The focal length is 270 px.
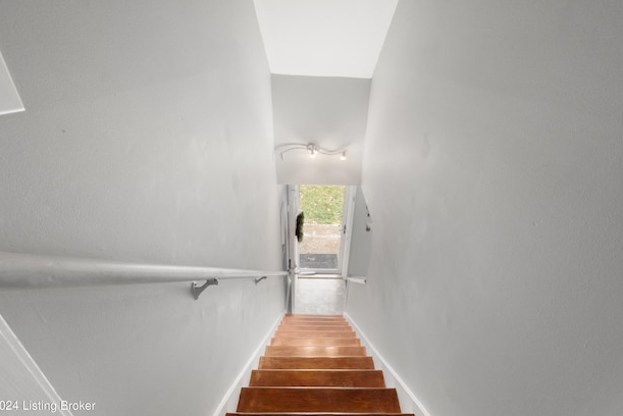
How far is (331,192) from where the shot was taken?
294 inches

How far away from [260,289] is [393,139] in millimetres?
1679

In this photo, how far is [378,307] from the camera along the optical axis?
235cm

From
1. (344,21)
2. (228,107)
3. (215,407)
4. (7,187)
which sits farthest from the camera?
(344,21)

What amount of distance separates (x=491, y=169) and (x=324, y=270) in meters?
6.22

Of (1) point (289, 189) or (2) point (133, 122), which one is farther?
(1) point (289, 189)

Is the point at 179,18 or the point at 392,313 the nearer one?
the point at 179,18

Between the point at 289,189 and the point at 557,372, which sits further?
the point at 289,189

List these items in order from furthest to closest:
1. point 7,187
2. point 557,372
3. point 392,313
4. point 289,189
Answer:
point 289,189 → point 392,313 → point 557,372 → point 7,187

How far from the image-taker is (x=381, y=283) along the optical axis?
91.8 inches

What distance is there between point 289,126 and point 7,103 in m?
3.16

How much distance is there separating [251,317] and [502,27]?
2.05 m

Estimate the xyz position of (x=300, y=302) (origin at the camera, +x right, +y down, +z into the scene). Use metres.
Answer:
(-0.25, 2.06, 5.92)

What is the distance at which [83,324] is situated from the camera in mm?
524

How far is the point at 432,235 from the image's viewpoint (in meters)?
1.28

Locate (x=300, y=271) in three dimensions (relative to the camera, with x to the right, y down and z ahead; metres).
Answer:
(-0.21, 1.15, 4.89)

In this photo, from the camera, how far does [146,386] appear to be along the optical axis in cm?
74

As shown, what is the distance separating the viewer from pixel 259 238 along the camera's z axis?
7.98 ft

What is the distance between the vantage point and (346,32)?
2391 millimetres

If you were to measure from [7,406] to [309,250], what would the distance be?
7.12m

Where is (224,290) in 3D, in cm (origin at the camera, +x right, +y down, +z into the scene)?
(-44, 42, 138)

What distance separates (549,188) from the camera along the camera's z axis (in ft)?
2.14

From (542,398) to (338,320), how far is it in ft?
12.5
